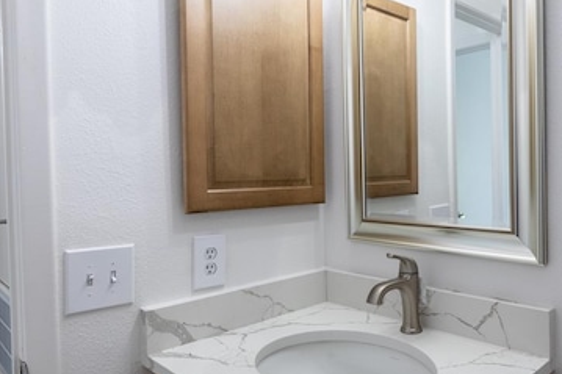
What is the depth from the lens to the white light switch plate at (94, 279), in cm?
92.6
